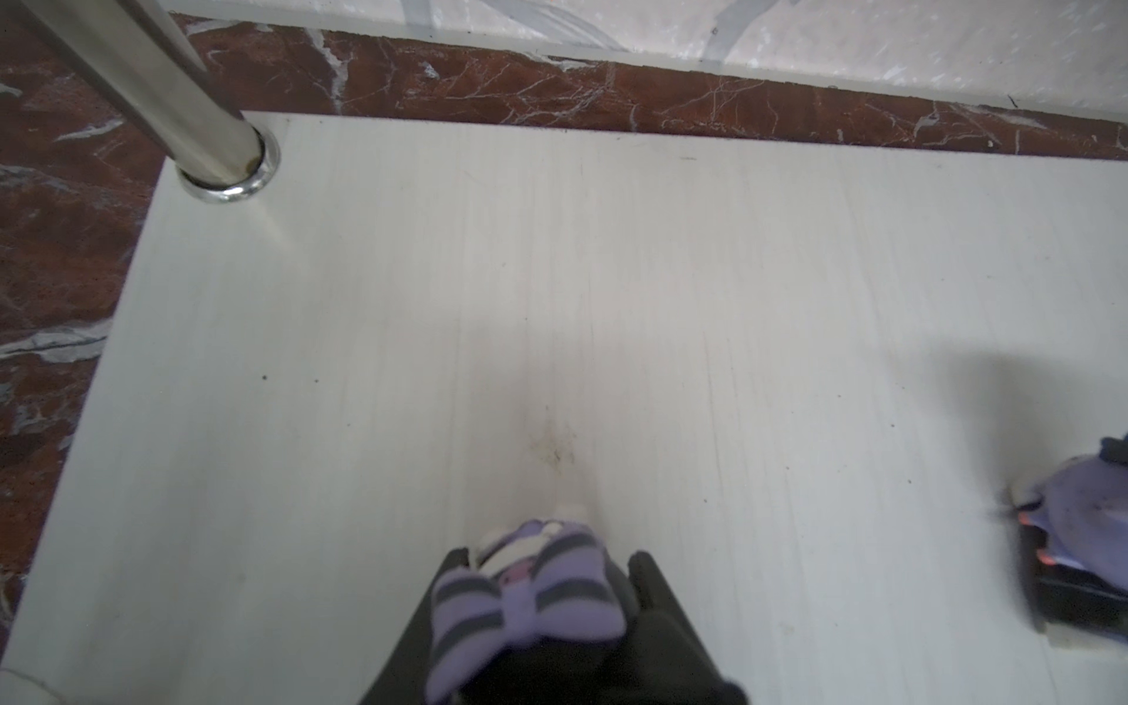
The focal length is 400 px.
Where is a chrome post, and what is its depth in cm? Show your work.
Pixel: (201, 121)
Edge pixels: (119, 108), (186, 39)
Size in pixels = √((186 − 119)² + (108 − 39)²) = 96 px
Real size ≈ 2.5 cm
Distance from the camera = focal length × real size / size in pixels = 400 × 2.5 / 96 = 10.4 cm
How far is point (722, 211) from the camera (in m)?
0.144
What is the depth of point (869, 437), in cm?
12.4
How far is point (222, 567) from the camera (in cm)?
10.1
